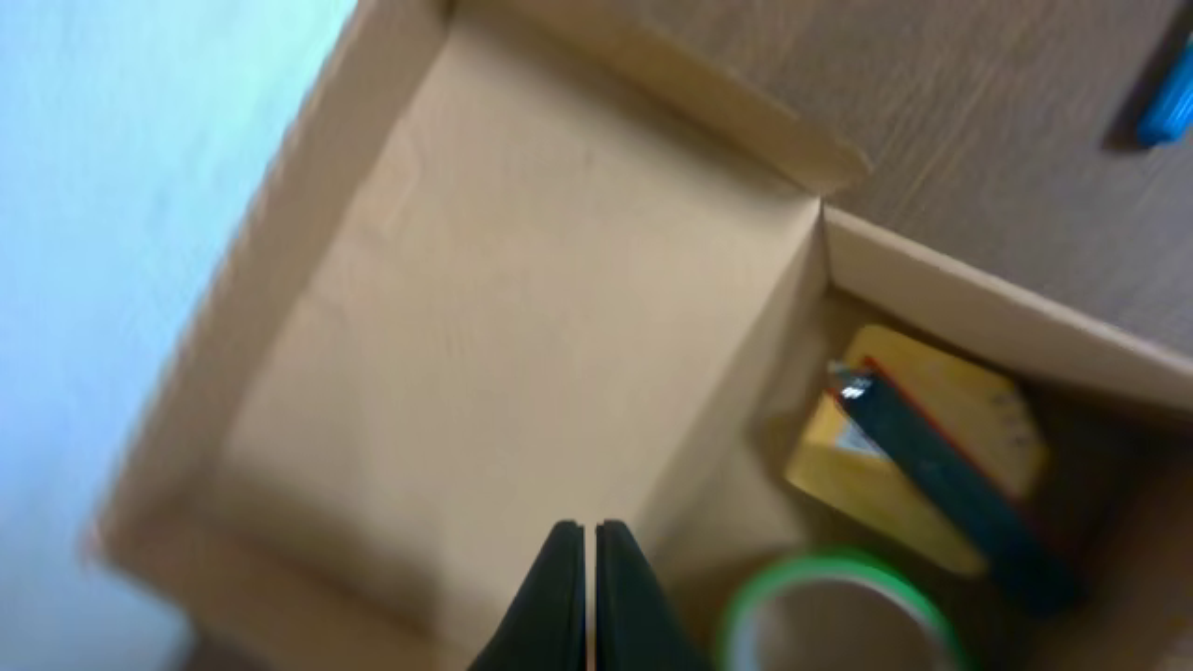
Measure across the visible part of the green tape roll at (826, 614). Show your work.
Physical size ≈ 7.5 cm
Opposite edges: (727, 611), (940, 611)
Size in the image = 940 - 727 = 213 px
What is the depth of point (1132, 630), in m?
0.169
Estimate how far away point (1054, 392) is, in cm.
24.0
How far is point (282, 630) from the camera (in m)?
0.177
